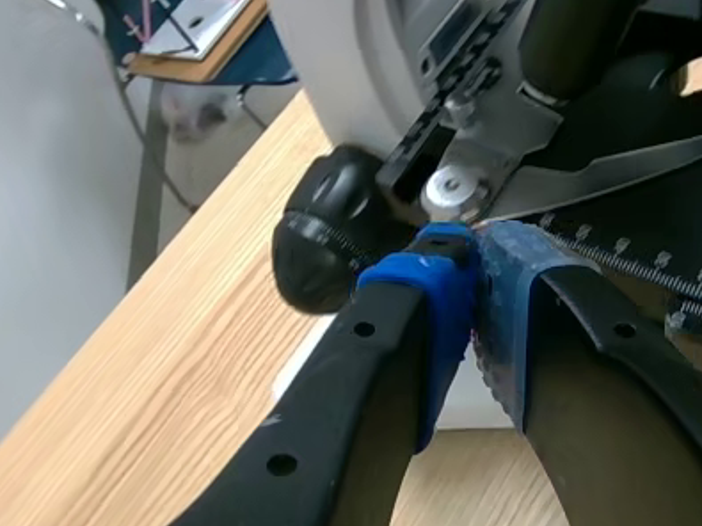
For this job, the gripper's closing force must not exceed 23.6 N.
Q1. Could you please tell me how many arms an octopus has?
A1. An octopus has eight arms.

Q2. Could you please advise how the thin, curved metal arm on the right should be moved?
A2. Gently, without bending it

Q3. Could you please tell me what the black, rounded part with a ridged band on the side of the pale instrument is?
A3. A focus knob

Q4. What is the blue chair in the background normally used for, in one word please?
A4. Sitting

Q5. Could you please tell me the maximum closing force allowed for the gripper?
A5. The gripper's closing force must not exceed 23.6 N.

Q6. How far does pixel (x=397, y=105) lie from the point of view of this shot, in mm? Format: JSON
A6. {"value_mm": 232}

